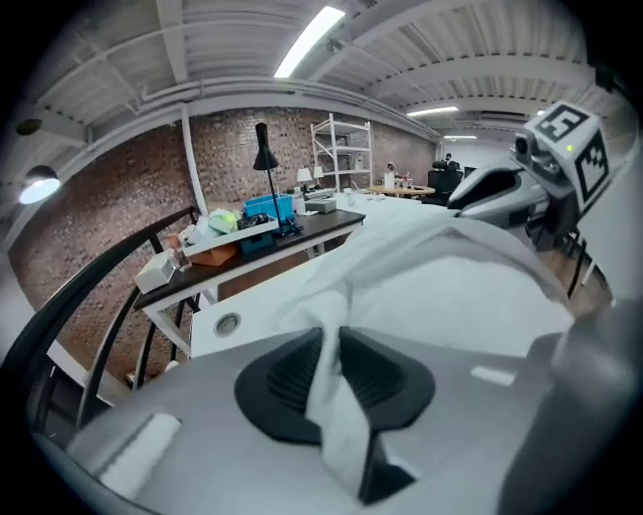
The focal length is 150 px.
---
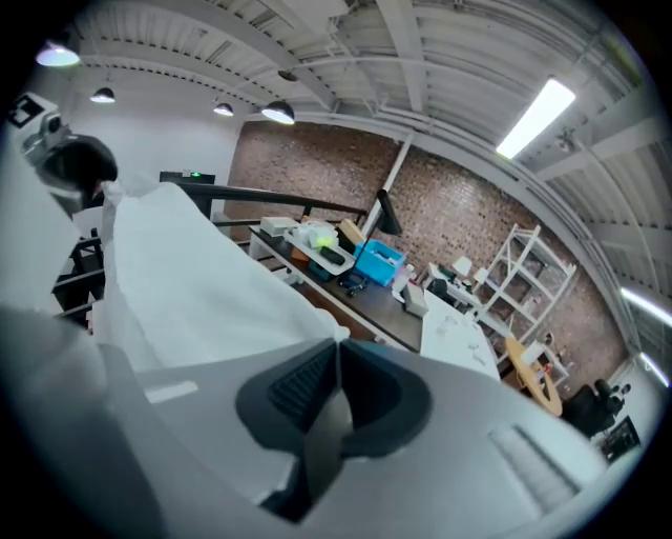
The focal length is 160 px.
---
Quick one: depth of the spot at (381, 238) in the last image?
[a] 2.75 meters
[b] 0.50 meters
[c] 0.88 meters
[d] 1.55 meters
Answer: a
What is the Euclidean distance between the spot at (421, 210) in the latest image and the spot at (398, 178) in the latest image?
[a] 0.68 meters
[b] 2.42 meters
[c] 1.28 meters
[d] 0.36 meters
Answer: a
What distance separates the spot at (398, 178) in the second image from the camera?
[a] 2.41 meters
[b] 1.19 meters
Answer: a
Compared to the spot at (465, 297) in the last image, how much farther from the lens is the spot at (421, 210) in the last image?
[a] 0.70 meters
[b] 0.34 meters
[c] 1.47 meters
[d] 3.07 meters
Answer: a
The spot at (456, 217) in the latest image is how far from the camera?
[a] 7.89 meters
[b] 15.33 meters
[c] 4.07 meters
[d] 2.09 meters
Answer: d
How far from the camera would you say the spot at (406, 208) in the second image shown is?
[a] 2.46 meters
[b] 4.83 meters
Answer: a
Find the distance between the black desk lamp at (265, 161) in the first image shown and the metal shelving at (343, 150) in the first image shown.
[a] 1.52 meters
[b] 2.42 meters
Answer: b
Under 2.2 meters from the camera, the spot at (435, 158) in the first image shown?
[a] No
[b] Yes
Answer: a
